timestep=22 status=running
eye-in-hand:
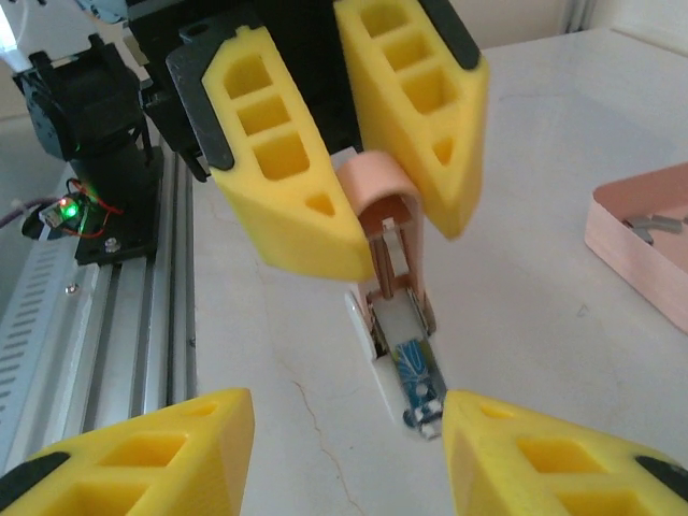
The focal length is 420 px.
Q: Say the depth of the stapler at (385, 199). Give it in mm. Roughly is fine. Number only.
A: 106
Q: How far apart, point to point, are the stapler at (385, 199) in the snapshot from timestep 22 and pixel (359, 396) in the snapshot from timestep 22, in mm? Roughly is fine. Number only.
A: 185
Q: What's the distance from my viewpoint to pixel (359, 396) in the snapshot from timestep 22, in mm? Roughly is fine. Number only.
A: 261
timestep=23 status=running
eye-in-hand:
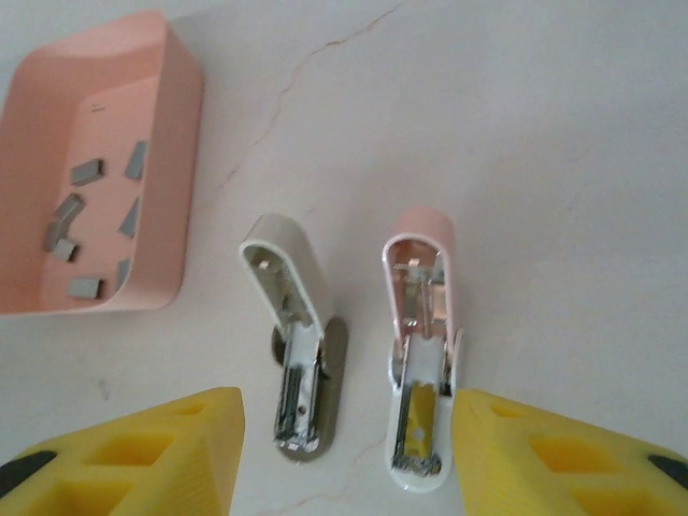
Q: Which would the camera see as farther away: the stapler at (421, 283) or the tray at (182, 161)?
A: tray
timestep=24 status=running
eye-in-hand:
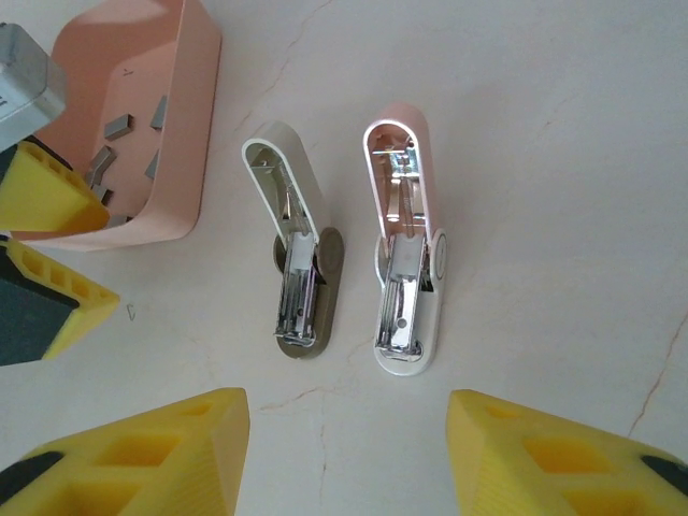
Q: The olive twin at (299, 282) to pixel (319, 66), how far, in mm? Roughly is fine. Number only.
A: 143
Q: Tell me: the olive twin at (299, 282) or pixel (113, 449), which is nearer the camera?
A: pixel (113, 449)
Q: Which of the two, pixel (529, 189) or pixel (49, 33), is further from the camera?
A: pixel (49, 33)
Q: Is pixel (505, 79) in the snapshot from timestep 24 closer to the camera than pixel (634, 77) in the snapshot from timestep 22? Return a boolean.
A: true
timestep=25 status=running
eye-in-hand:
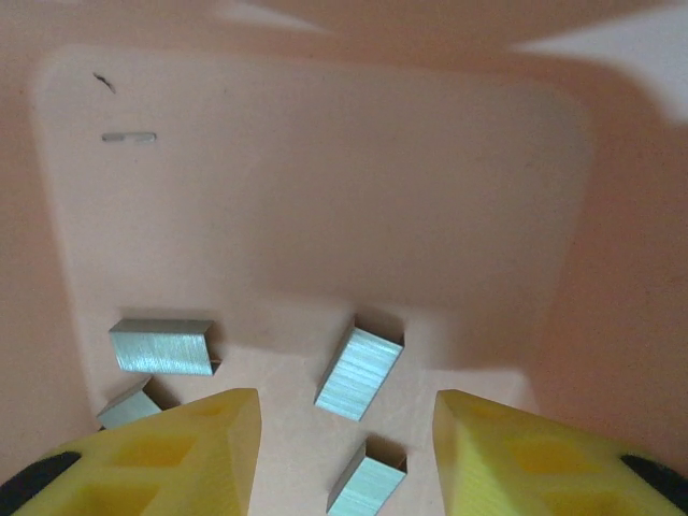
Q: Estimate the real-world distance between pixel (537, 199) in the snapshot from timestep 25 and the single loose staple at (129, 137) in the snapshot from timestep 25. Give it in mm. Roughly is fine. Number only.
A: 87
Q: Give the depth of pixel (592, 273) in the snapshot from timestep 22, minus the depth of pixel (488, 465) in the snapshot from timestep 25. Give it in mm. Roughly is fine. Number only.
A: 257
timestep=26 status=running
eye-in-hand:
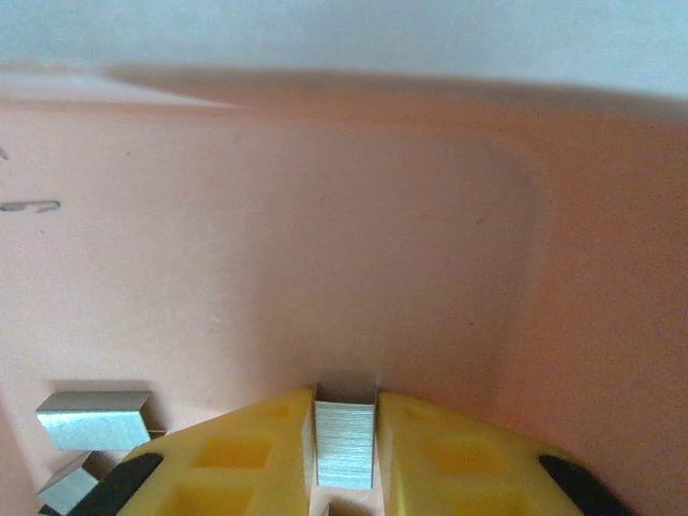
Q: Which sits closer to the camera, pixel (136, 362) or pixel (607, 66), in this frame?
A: pixel (607, 66)
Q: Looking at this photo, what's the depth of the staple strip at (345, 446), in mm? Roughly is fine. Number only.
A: 89
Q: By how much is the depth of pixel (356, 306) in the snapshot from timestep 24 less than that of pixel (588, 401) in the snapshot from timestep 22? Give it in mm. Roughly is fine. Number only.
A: 35
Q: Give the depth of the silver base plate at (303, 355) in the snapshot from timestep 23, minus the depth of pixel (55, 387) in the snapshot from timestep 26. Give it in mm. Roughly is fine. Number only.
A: 86
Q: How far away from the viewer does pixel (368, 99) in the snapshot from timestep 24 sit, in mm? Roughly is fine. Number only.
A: 241
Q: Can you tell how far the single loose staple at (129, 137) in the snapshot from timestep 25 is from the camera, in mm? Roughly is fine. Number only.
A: 90
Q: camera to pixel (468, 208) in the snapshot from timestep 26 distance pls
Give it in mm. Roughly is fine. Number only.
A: 71
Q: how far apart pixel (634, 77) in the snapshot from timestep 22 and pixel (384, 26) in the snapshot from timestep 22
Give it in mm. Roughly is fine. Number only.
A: 629
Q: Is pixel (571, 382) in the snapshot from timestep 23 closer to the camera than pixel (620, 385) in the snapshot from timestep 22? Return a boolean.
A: true
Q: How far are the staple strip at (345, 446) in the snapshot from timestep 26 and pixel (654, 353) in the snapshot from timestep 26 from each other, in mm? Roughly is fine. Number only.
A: 64
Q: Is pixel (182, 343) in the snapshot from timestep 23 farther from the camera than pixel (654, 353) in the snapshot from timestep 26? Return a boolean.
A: true
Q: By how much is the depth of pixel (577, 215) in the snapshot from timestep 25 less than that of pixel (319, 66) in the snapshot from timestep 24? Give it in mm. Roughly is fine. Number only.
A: 177
